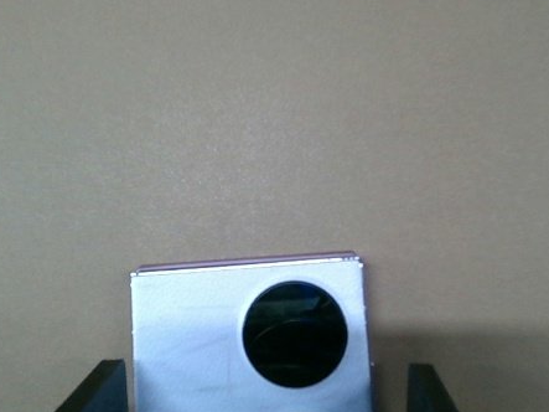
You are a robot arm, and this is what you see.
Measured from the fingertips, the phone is 21mm away.
